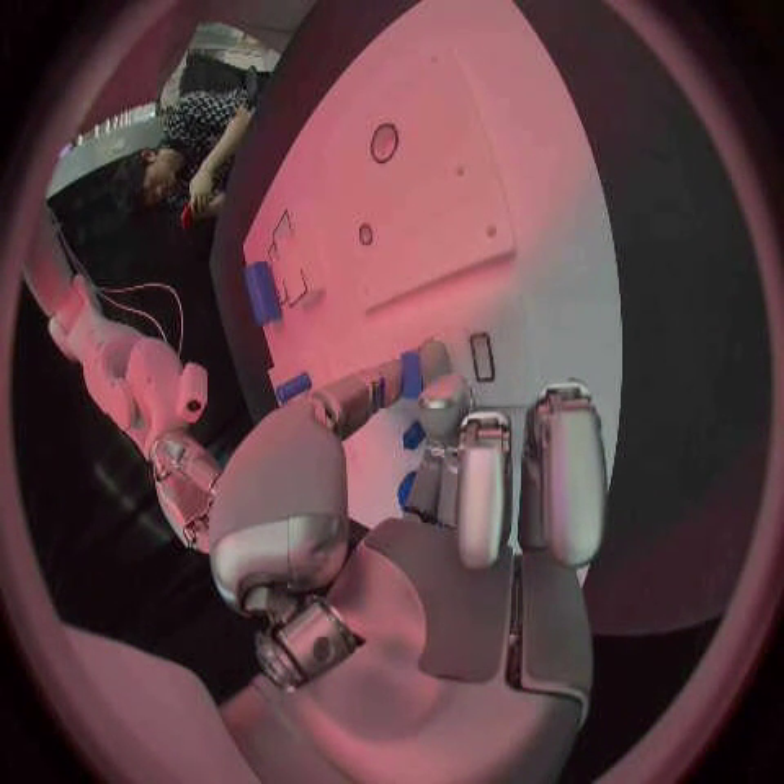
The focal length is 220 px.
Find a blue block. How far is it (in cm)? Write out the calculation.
Pixel: (260, 281)
Endpoints: (255, 263), (269, 320)
Size in the image = √((269 - 255)² + (320 - 263)²) = 59 px
Actual size ≈ 6.1 cm
Distance from the camera = focal length · actual size / size in the image = 220 · 6.1 / 59 = 22.7 cm
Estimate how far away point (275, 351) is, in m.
0.284
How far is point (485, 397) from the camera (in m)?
0.123
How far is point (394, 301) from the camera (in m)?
0.147
